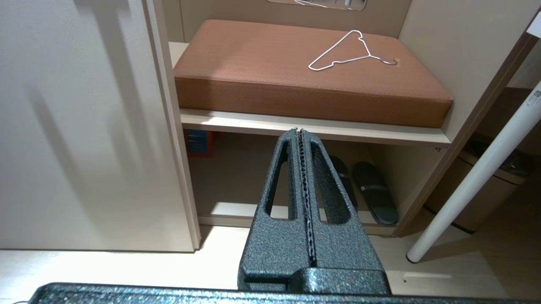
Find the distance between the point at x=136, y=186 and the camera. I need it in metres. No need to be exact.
The camera is 0.64 metres from the point at x=136, y=186.
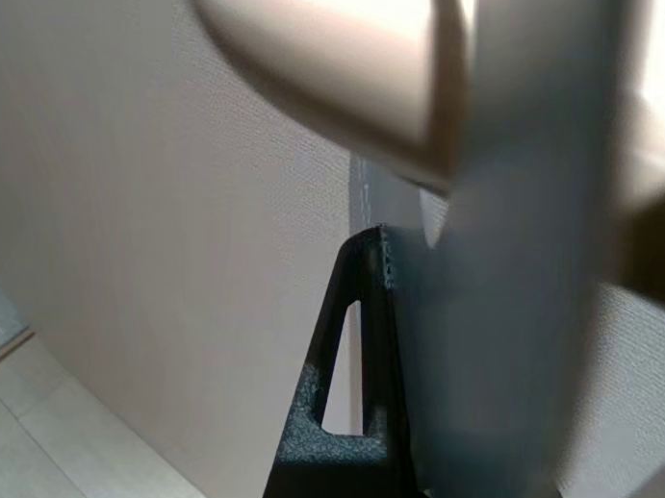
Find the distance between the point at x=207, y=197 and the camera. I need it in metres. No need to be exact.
The camera is 0.25 metres from the point at x=207, y=197.
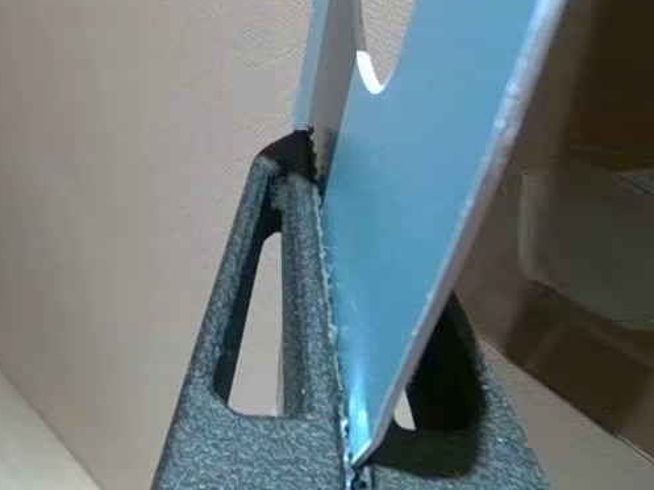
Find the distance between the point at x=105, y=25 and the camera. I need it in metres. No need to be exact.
The camera is 0.30 metres from the point at x=105, y=25.
